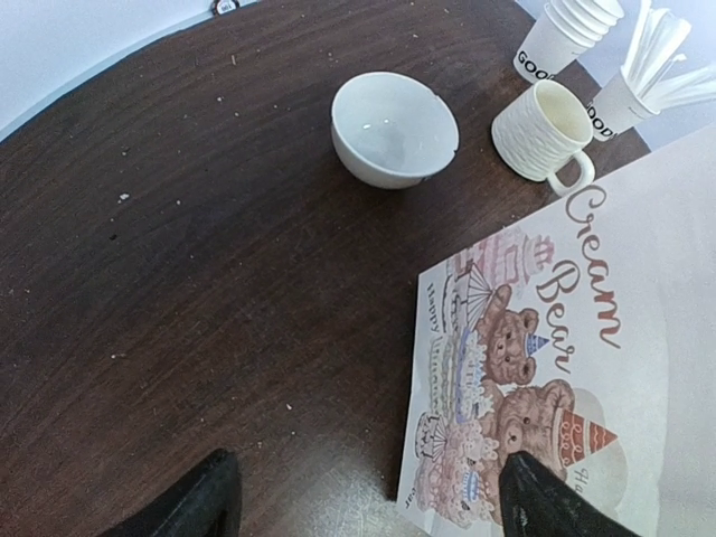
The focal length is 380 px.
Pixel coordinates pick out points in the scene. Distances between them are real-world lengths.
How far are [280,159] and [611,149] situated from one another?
514 millimetres

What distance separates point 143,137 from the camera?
0.306 m

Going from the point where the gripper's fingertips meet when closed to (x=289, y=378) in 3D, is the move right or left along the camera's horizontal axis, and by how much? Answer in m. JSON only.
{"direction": "left", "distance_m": 0.064}

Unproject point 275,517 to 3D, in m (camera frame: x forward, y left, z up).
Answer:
(0.257, 0.075, -0.192)

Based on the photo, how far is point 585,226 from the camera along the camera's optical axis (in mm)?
161

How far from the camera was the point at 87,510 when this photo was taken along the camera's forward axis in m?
0.212

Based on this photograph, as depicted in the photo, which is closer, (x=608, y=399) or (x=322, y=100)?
(x=608, y=399)

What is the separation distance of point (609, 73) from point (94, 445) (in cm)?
93.3

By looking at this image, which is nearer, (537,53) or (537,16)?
(537,53)

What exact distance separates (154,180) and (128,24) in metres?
0.229

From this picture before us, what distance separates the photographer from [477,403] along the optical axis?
214 mm

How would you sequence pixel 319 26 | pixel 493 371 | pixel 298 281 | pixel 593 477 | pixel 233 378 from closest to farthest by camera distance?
1. pixel 593 477
2. pixel 493 371
3. pixel 233 378
4. pixel 298 281
5. pixel 319 26

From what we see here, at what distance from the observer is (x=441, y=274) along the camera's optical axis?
0.296m

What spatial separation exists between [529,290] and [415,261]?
0.163 meters

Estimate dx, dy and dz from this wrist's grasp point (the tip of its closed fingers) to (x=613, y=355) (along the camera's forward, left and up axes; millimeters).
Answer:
(40, -102, 21)

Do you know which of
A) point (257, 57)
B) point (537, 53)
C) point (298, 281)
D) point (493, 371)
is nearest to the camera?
point (493, 371)

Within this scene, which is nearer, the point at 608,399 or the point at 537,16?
the point at 608,399

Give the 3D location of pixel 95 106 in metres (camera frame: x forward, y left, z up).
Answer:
(0.299, 0.289, 0.183)

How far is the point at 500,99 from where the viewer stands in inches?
17.57

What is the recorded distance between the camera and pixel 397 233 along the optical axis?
0.350m

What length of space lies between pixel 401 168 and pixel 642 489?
1.054 ft

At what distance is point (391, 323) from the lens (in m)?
0.326

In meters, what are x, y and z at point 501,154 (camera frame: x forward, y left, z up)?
(0.407, -0.157, 0.146)

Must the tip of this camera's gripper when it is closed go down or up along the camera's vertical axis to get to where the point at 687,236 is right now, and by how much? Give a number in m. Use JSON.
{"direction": "up", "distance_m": 0.069}

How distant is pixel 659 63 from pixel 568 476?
0.545m

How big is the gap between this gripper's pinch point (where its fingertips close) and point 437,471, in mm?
168

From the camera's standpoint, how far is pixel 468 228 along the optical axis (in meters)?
0.374
